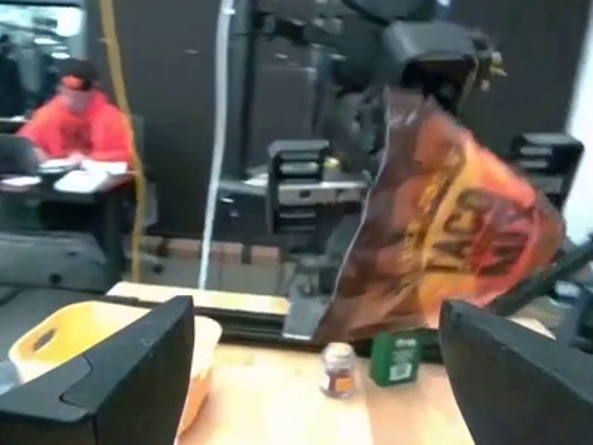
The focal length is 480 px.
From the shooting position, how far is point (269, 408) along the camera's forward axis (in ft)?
1.875

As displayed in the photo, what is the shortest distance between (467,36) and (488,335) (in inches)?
9.41

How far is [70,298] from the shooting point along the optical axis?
112.10 inches

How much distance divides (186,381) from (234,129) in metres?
1.077

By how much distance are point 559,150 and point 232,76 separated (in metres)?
0.895

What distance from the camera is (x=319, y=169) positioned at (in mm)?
276

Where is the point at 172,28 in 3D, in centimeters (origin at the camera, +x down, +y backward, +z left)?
(-128.0, -314.9, 82.3)

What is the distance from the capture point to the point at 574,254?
26.22 inches

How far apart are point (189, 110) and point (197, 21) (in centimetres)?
57.2

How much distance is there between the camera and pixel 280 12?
124.5cm

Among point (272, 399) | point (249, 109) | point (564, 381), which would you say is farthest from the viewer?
point (249, 109)

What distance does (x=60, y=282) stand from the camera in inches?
120.14

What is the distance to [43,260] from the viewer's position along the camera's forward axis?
132.94 inches

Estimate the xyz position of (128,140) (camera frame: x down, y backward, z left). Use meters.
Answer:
(-0.502, -2.874, 1.029)

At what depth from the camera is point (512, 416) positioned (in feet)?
0.261

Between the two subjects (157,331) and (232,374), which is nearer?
(157,331)

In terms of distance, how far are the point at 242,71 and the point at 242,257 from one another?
255.4cm

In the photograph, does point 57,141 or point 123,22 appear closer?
point 57,141

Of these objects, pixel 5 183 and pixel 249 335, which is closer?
pixel 249 335

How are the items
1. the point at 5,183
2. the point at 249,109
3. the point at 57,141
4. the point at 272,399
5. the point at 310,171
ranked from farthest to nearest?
the point at 57,141
the point at 5,183
the point at 249,109
the point at 272,399
the point at 310,171

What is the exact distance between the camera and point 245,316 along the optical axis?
30.30 inches

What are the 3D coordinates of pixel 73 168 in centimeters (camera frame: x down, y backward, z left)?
(-27.1, -232.8, 111.6)

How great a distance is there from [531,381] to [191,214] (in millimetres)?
3470
